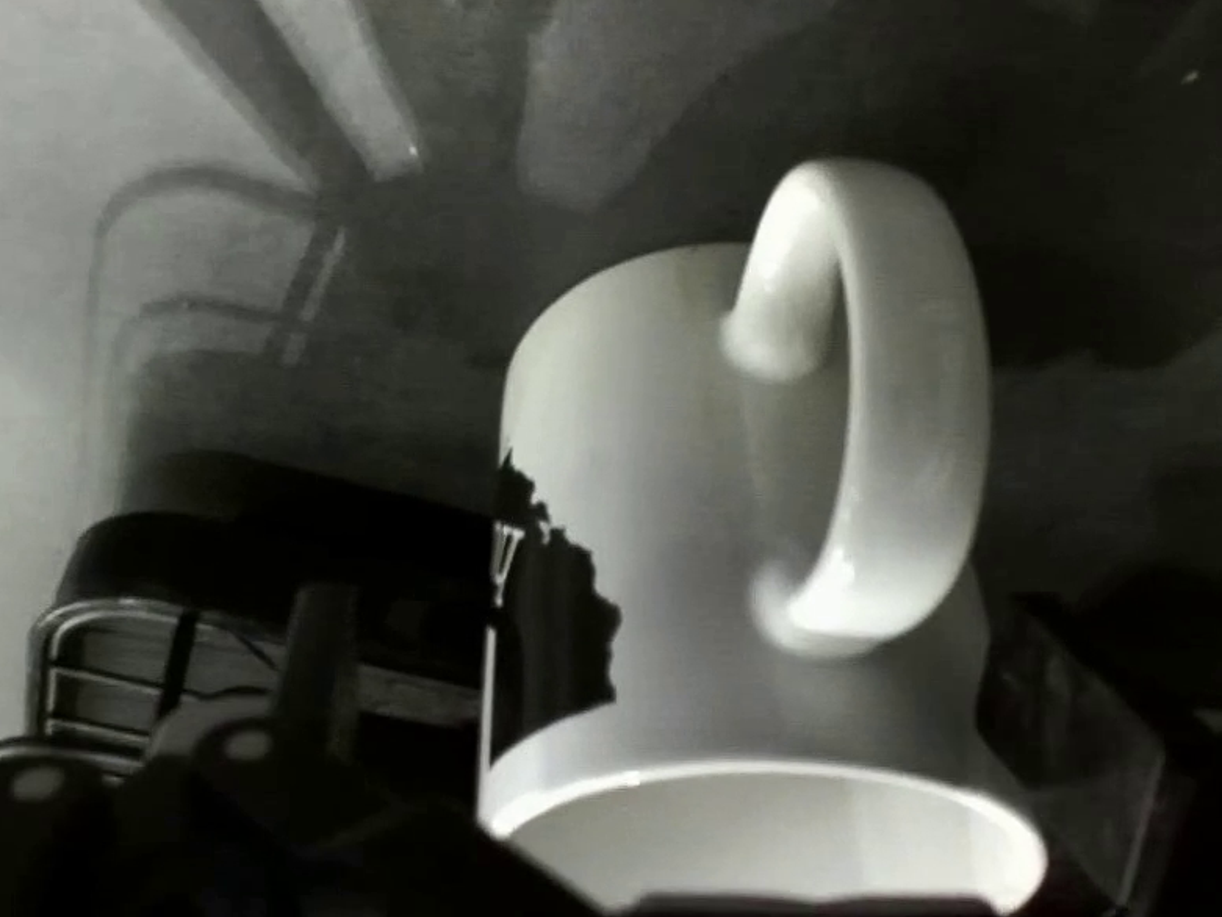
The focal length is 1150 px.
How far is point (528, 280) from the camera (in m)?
0.231
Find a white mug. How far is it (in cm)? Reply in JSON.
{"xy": [733, 751], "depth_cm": 15.5}
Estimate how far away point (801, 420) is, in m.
0.186
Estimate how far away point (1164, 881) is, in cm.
8.9
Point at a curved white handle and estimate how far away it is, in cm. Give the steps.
Position in the image: (858, 235)
Edge pixels: (834, 159), (887, 638)
Size in pixels = sqrt((887 - 834)^2 + (638 - 159)^2) = 482 px
Physical size: about 7.0 cm
Depth = focal length * physical size / size in pixels = 1150 * 7.0 / 482 = 16.7 cm
